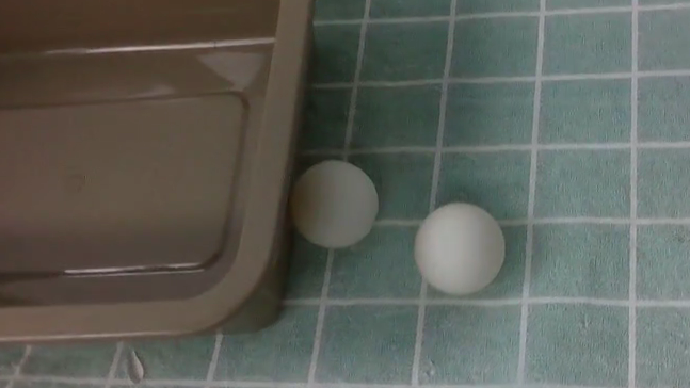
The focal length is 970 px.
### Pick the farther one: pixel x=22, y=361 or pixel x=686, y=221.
pixel x=22, y=361

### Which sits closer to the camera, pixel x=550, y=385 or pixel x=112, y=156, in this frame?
pixel x=550, y=385

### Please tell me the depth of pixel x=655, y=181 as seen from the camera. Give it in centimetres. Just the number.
43.2

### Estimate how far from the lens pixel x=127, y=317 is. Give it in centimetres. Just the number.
37.7

